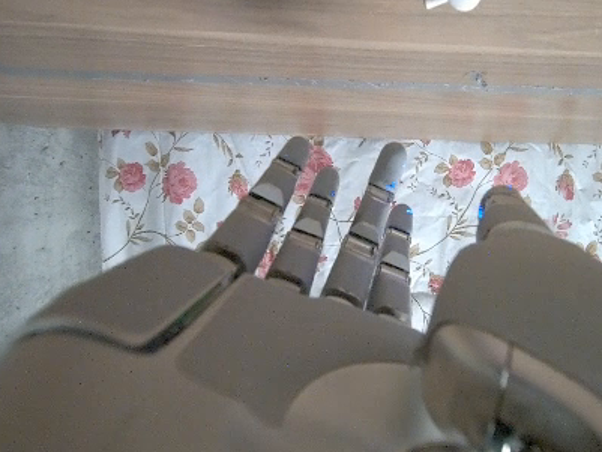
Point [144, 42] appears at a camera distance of 0.266 metres.
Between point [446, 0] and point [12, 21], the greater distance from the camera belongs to point [12, 21].
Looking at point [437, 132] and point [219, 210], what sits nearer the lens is point [437, 132].
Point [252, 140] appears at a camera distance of 0.610 metres.
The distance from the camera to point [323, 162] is 0.601 metres.
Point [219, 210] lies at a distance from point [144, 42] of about 0.383 metres.
